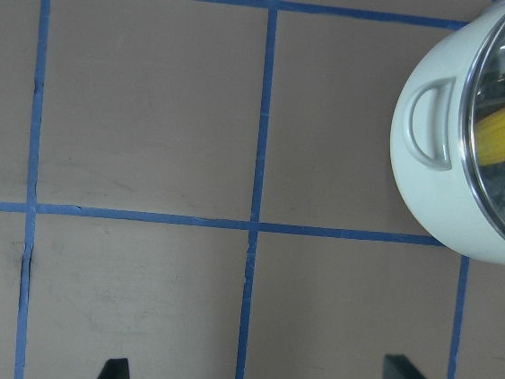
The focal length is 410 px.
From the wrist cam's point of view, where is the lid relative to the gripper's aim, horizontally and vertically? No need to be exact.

188 millimetres right / 78 millimetres up

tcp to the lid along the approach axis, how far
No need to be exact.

approx. 166 millimetres

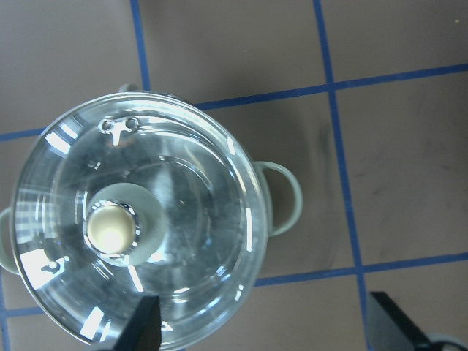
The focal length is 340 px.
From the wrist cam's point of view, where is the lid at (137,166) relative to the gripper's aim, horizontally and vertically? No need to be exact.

115 millimetres left / 50 millimetres up

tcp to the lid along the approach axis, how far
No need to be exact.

approx. 196 millimetres

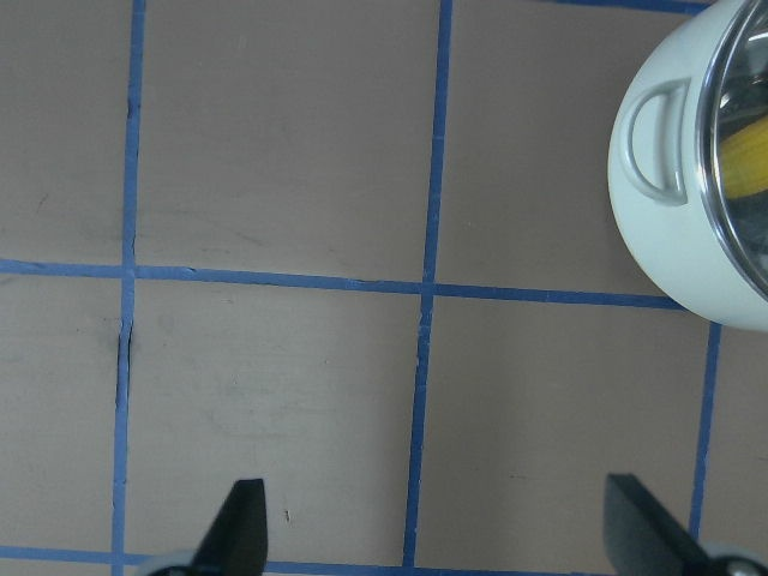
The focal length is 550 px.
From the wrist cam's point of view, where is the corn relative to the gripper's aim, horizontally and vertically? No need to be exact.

230 millimetres right / 129 millimetres up

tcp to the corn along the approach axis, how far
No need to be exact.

approx. 228 millimetres

